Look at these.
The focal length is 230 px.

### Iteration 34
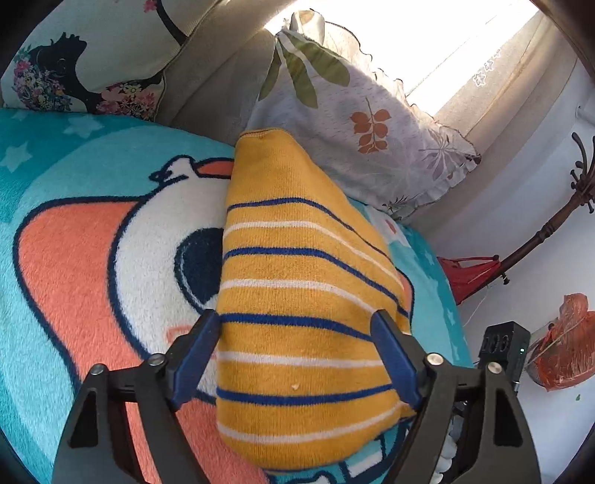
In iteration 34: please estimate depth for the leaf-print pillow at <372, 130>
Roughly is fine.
11 in
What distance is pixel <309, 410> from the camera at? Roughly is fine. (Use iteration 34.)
4 in

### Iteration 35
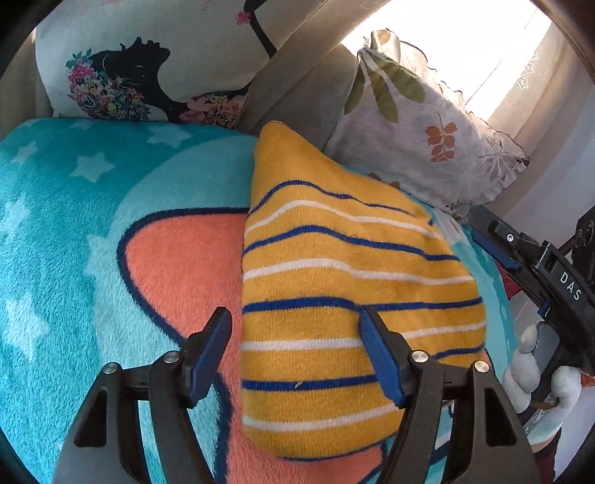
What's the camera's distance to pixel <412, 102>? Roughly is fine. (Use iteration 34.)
12 in
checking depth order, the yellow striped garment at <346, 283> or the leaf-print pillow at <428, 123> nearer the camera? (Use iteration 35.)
the yellow striped garment
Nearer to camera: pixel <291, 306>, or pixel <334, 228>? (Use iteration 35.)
pixel <291, 306>
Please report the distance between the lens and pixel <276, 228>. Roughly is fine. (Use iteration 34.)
6 in
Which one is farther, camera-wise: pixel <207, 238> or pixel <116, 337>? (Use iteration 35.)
pixel <207, 238>
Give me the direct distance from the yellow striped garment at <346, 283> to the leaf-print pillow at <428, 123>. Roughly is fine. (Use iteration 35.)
12 in
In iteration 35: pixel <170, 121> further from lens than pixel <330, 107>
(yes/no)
no
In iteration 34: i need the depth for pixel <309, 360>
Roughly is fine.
4 in
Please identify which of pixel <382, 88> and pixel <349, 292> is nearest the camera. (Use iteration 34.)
pixel <349, 292>
